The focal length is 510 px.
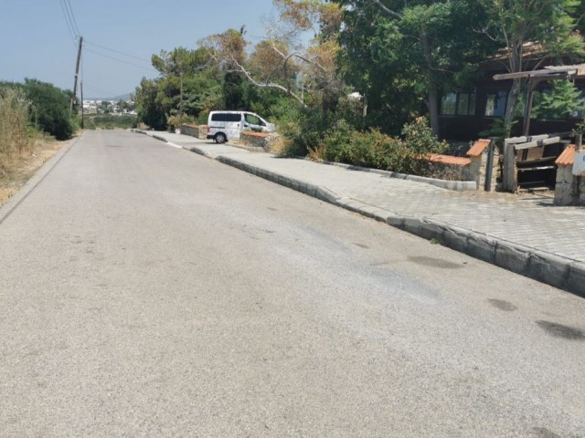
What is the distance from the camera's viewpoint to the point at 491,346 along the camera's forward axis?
393 cm

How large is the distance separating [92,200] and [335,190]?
4.96 metres

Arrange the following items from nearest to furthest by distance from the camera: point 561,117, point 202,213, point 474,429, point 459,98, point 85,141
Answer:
point 474,429, point 202,213, point 561,117, point 459,98, point 85,141

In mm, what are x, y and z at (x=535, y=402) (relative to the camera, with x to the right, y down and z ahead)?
(1489, 1130, 3156)

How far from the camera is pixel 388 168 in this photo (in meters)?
13.7

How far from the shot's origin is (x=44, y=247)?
6.42 metres

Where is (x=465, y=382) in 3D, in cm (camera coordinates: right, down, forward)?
(114, 108, 338)

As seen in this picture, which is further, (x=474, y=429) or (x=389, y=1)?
(x=389, y=1)

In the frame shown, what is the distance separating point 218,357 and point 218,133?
28.8 meters

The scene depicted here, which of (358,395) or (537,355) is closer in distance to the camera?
(358,395)

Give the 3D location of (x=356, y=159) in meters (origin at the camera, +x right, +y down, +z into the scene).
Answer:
(1.89, -1.78, 15.27)

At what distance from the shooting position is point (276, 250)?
657 centimetres

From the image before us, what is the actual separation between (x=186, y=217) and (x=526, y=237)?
16.8ft

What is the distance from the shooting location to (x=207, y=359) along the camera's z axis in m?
3.57

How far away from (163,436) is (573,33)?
17.4m

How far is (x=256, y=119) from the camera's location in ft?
105

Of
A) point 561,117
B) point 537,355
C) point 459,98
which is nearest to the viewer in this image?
point 537,355

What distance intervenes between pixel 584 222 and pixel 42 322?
7.14 m

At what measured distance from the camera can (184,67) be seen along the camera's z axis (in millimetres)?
60719

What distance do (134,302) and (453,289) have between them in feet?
10.3

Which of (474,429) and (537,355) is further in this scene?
(537,355)

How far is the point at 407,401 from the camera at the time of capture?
3.13m

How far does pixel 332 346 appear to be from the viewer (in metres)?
3.84
